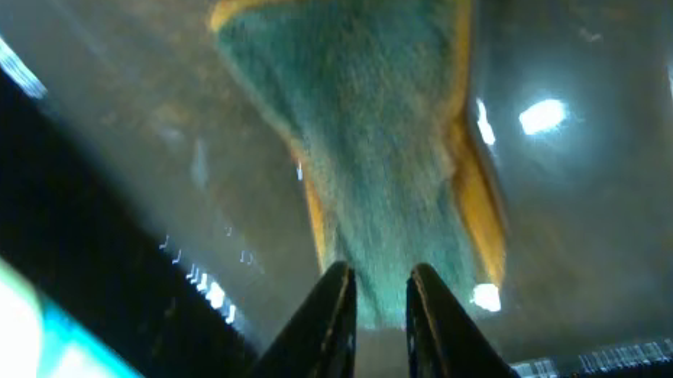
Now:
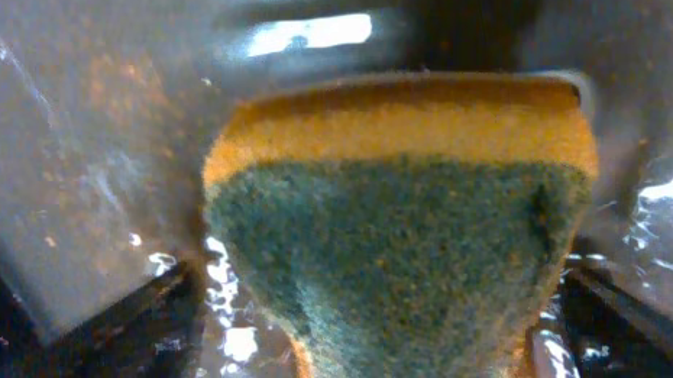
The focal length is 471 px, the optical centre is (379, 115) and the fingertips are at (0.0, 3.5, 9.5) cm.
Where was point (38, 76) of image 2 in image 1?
[78, 3]
